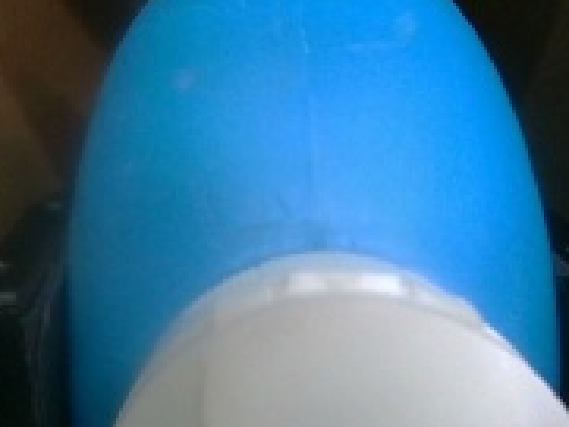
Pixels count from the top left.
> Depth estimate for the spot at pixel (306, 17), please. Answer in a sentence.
The spot at pixel (306, 17) lies at roughly 7.2cm from the camera.
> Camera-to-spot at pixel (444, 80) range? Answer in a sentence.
The depth of the spot at pixel (444, 80) is 7.3cm.
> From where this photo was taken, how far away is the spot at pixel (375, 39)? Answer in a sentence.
In camera coordinates, the spot at pixel (375, 39) has a depth of 7.2cm.
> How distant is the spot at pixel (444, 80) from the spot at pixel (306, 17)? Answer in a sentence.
A straight line from the spot at pixel (306, 17) to the spot at pixel (444, 80) would be 1.6cm long.
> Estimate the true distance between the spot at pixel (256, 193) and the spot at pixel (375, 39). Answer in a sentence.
The actual distance between the spot at pixel (256, 193) and the spot at pixel (375, 39) is close to 2.1cm.
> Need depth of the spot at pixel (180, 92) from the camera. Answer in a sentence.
The distance between the camera and the spot at pixel (180, 92) comes out to 7.1cm.
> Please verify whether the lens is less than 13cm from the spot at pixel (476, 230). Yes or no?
Yes
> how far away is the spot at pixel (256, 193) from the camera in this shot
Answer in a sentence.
The spot at pixel (256, 193) is at a depth of 6.7cm.
